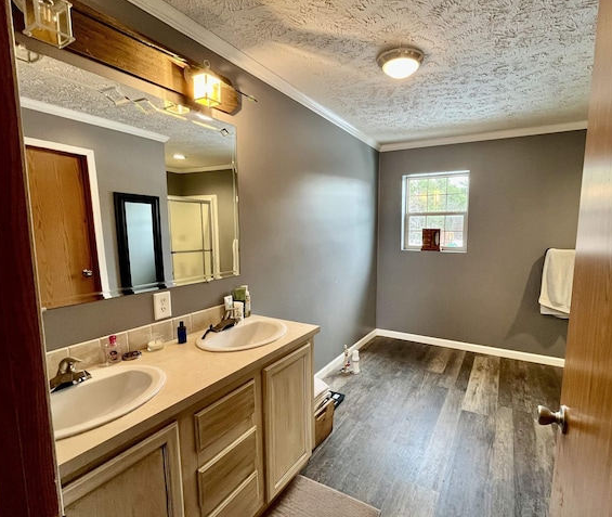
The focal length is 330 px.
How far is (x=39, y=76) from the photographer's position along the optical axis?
1149mm

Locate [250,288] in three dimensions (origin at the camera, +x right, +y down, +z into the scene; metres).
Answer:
(-0.37, 0.20, 2.13)

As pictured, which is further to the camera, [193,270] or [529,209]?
[529,209]

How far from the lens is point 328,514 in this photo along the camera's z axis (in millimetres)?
1602

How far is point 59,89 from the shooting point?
3.94 ft

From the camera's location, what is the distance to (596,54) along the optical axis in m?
0.77

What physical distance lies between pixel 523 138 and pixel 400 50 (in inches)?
88.5

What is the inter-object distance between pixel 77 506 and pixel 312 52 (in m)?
2.20

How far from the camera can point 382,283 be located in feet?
13.7

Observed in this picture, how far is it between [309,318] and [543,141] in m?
2.87

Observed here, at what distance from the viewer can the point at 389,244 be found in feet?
13.4

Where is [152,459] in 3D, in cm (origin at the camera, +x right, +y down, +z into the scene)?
(-48, 62, 99)

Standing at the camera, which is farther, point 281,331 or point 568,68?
point 568,68

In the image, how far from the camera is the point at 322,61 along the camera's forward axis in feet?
6.49

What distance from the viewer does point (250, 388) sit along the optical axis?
4.54 feet

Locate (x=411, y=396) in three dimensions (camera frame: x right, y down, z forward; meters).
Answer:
(0.88, 1.16, 2.75)

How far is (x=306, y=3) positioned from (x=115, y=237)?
1.34 meters

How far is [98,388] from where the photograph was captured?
1.18 metres

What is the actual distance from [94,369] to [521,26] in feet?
8.24

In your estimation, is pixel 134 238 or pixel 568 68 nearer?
pixel 134 238

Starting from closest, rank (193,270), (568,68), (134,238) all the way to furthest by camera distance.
(134,238) → (193,270) → (568,68)

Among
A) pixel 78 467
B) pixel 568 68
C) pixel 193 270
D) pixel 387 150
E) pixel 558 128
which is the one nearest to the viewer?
pixel 78 467

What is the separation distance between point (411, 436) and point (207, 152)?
7.37ft
